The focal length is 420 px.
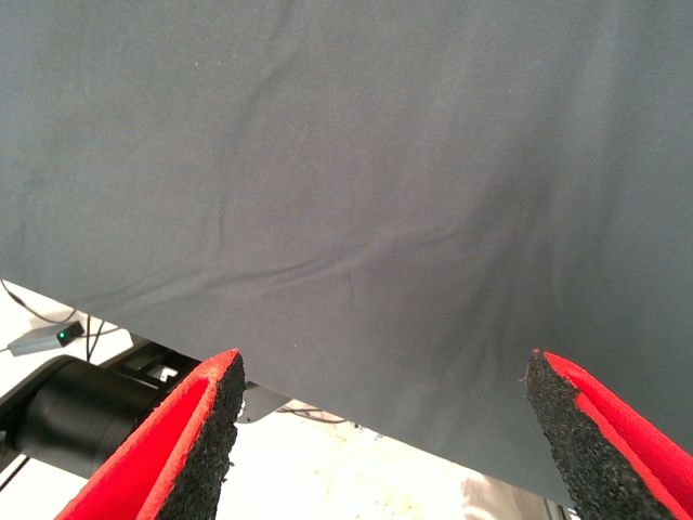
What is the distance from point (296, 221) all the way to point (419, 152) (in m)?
0.071

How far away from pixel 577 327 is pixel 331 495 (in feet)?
5.426

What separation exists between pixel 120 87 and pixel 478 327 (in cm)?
22.1

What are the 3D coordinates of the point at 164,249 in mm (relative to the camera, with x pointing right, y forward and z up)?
(-105, 236, 10)

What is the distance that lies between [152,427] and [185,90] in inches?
7.09

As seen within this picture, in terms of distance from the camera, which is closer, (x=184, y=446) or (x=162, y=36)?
(x=184, y=446)

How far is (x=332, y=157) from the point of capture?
0.204 metres

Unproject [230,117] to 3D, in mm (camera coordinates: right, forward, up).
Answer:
(-59, 204, 74)

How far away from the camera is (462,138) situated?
7.52 inches

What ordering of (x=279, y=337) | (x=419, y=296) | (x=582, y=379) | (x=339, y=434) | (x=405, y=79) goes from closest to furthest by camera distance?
(x=582, y=379), (x=405, y=79), (x=419, y=296), (x=279, y=337), (x=339, y=434)

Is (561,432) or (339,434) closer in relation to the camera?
(561,432)

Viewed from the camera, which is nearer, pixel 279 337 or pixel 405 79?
pixel 405 79

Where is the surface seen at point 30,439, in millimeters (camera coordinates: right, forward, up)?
(-369, 477, -198)

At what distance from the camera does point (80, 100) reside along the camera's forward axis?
211mm

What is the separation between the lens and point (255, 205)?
219 millimetres

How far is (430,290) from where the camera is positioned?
0.220 m

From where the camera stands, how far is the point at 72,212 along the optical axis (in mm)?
236

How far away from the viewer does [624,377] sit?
219mm

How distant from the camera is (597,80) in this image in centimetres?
17.5

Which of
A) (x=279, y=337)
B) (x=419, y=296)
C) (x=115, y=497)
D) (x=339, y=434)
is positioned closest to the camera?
(x=115, y=497)

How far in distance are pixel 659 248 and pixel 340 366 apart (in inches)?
6.83

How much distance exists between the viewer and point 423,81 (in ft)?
0.608

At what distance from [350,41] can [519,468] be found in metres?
0.253
